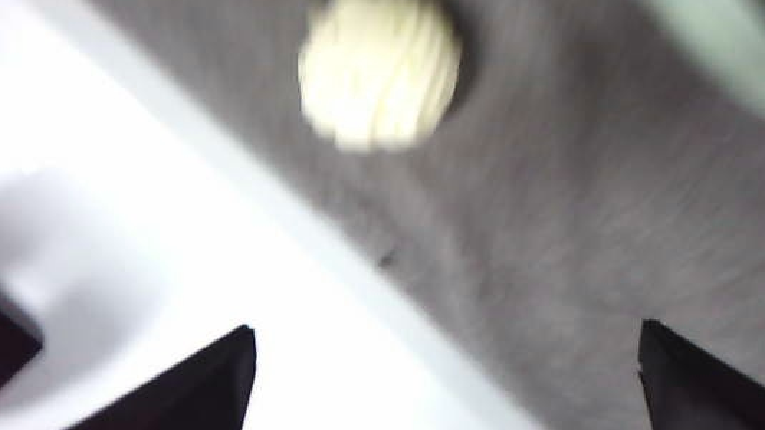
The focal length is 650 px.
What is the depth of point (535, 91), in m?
0.239
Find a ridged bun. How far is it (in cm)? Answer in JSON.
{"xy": [378, 62], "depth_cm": 20.9}
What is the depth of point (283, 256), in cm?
26.2
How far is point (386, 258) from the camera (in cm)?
26.3
